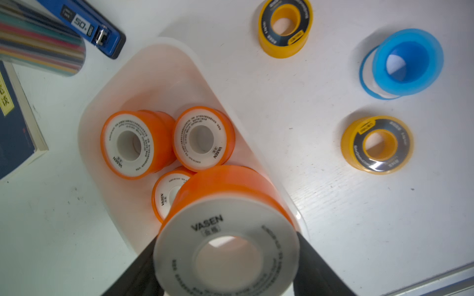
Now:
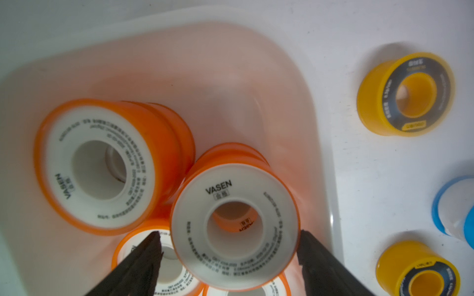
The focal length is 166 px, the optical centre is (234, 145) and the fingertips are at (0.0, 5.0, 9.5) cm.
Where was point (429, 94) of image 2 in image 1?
[295, 13]
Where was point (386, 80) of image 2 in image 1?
[261, 23]
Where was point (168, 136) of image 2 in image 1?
[155, 119]
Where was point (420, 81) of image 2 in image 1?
[285, 10]
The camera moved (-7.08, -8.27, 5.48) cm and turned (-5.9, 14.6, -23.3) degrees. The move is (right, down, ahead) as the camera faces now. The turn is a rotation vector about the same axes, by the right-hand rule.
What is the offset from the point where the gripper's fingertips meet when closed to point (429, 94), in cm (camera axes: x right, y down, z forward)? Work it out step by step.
Same point in image 1: (295, 13)
Lens distortion: small
Without the rotation = (295, 13) rotated by (5.9, -14.6, 23.3) degrees = (303, 25)
Disparity in x = 303 - 429 = -126 px
Pixels from centre = 303 - 234 = 69 px
Depth = (focal length * move right - pixels from centre * move ahead) / disparity = (166 * (-7.08) - 69 * 5.48) / (-126) = (-1175.28 - 378.12) / (-126) = -1553.4 / (-126) = 12.3 cm
Right of the camera: about 14.5 cm
Down from the camera: about -3.6 cm
Offset = (right, down, depth) - fingertips = (14.5, -3.6, 12.3) - (0.0, 5.0, 9.5) = (14.5, -8.6, 2.8) cm
Is that point where the fingertips would close? no
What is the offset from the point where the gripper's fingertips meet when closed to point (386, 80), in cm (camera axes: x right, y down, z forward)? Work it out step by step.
Same point in image 1: (261, 23)
Lens distortion: small
Without the rotation = (261, 23) rotated by (5.9, -14.6, 23.3) degrees = (271, 15)
Disparity in x = 271 - 386 = -115 px
Pixels from centre = 271 - 234 = 37 px
Depth = (focal length * move right - pixels from centre * move ahead) / disparity = (166 * (-7.08) - 37 * 5.48) / (-115) = (-1175.28 - 202.76) / (-115) = -1378.04 / (-115) = 12.0 cm
Right of the camera: about 11.0 cm
Down from the camera: about -4.4 cm
Offset = (right, down, depth) - fingertips = (11.0, -4.4, 12.0) - (0.0, 5.0, 9.5) = (11.0, -9.4, 2.5) cm
Is that point where the fingertips would close? no
